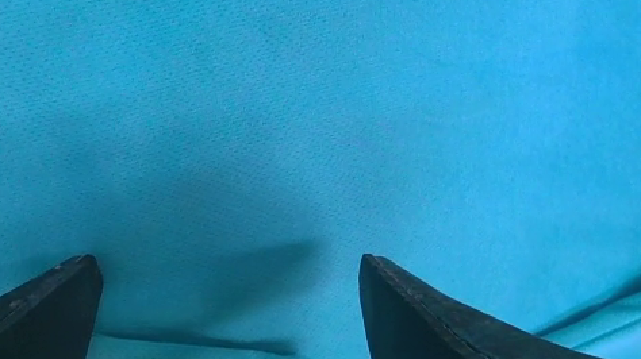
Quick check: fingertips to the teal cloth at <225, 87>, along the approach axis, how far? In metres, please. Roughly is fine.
0.03
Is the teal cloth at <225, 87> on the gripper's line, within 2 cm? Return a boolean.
false
